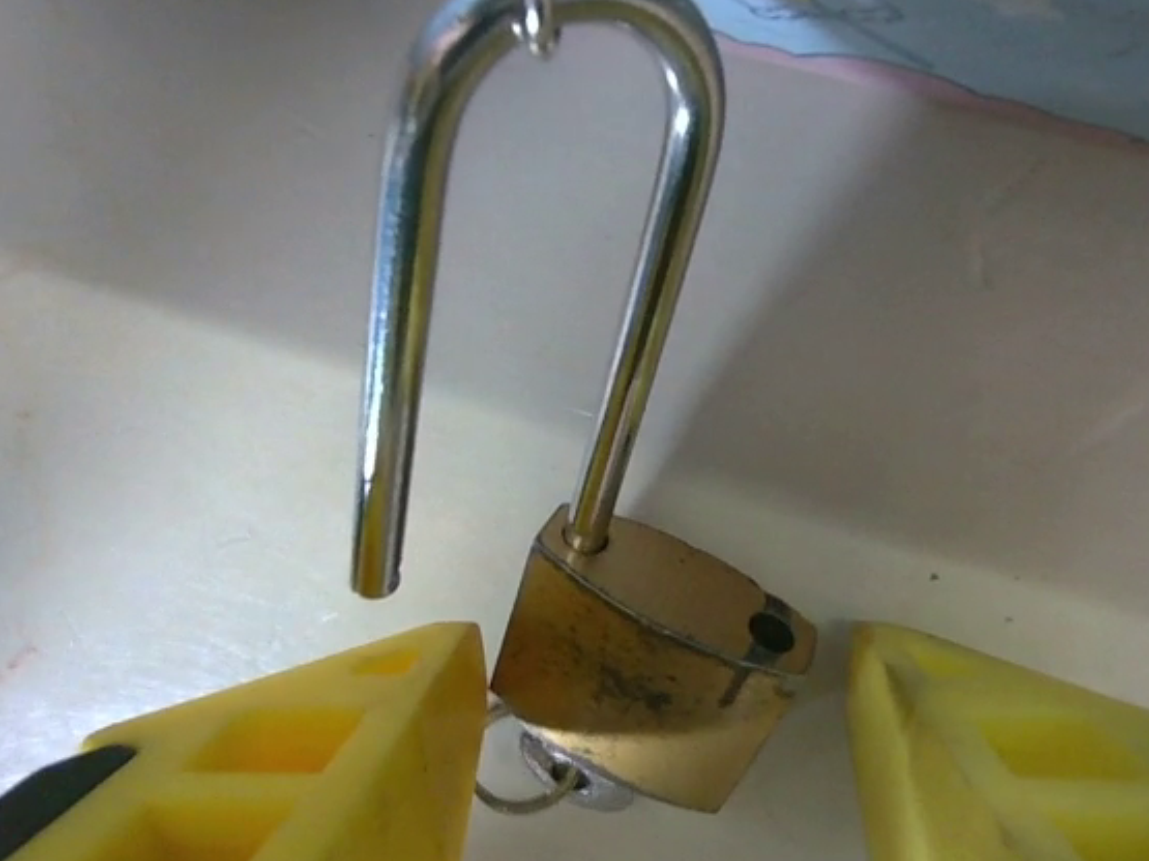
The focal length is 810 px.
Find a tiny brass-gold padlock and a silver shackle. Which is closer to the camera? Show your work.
Tiny brass-gold padlock: at (651, 663), depth ≈ 7.6 cm
Silver shackle: at (466, 38), depth ≈ 4.6 cm
Compare the depths: 4.6 < 7.6
Answer: silver shackle
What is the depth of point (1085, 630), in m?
0.088
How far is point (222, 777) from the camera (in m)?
0.060
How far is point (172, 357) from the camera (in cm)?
10.6
